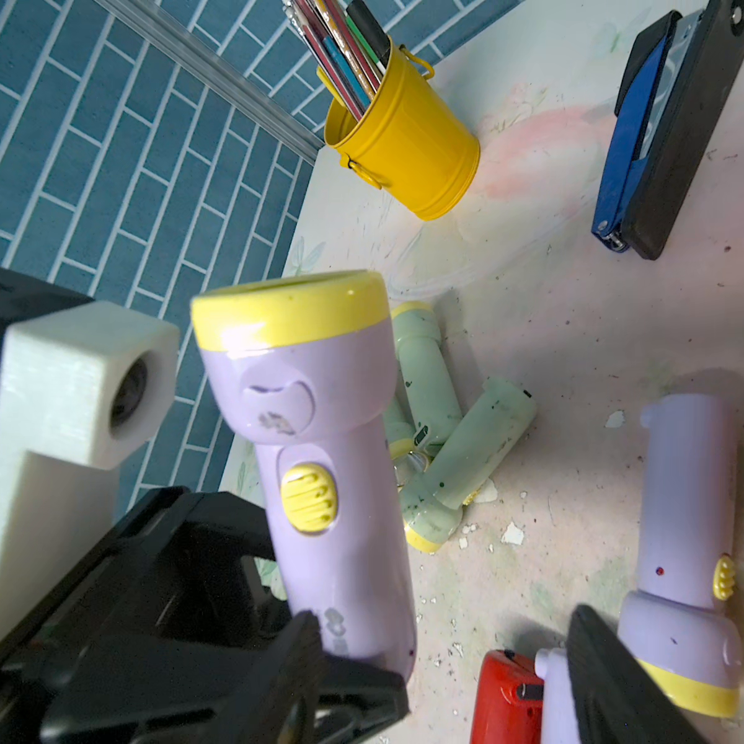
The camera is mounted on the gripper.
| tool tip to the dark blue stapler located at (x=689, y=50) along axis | 23.4 centimeters |
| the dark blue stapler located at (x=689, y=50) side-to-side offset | 14.5 centimeters to the right |
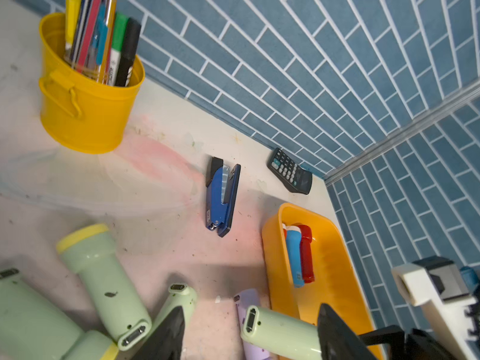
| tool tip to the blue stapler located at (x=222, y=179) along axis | 29.3 centimeters |
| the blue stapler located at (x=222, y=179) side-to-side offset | 5.4 centimeters to the left |
